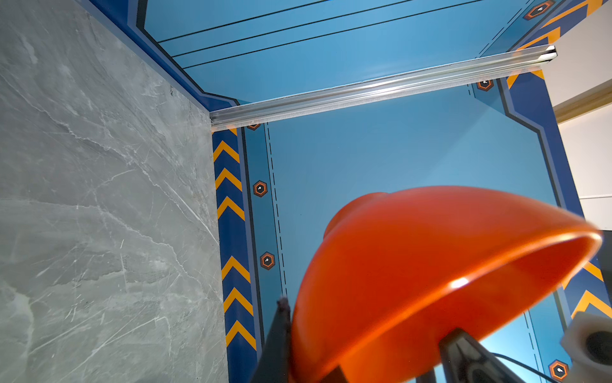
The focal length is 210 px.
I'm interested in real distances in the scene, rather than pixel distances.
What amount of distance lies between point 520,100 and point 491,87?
0.079 metres

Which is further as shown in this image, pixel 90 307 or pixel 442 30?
pixel 442 30

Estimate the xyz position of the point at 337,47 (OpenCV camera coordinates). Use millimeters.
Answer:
(88, -292, 478)

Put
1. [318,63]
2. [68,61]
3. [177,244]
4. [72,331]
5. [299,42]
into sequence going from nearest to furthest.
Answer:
[72,331] → [68,61] → [177,244] → [299,42] → [318,63]

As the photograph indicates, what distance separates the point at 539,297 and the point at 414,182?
0.547 m

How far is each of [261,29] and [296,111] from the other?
25.6 cm

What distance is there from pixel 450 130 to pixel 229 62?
1.982 feet

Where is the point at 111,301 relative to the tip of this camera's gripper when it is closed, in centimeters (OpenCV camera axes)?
(-23.5, 8.3, 17.6)

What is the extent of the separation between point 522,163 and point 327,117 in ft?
1.748

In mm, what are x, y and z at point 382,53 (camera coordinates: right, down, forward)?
(201, -300, 511)

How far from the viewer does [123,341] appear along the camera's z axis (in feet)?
0.916

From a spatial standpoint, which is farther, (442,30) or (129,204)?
(442,30)

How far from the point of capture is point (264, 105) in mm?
641

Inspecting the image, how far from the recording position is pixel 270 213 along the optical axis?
63.1 centimetres

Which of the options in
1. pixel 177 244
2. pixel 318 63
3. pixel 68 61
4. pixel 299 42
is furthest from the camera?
pixel 318 63

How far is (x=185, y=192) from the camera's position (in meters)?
0.447

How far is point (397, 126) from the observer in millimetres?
621

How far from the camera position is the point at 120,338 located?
275mm

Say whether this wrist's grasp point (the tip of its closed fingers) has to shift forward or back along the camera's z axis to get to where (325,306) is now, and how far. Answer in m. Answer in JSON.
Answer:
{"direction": "back", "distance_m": 0.029}

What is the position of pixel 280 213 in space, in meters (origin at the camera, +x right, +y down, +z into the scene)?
(-0.053, 0.070, 0.628)

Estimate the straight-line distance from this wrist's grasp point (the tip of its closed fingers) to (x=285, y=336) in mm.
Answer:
25

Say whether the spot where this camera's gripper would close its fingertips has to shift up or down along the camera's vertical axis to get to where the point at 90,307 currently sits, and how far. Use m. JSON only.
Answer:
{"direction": "down", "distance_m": 0.078}

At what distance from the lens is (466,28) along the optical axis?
1.554 feet

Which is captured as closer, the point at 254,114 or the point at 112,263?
the point at 112,263

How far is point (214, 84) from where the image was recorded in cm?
53.7

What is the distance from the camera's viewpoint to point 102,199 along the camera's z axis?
0.277 metres

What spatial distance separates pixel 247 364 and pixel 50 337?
1.641 ft
